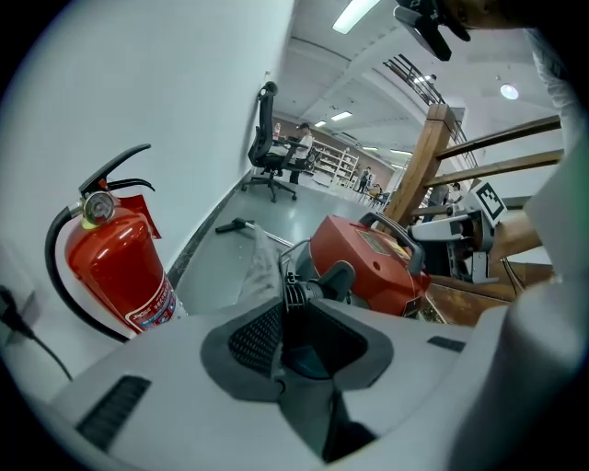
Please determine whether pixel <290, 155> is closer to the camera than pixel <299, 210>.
yep
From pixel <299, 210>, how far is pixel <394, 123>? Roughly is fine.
4.3 m
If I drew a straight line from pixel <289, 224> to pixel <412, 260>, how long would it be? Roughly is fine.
1.0 m
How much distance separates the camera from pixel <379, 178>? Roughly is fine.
4.8 m
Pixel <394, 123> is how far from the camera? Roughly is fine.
2.8 m
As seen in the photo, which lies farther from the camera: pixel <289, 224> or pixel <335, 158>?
pixel <335, 158>
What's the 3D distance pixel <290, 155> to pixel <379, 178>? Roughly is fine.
5.1 m
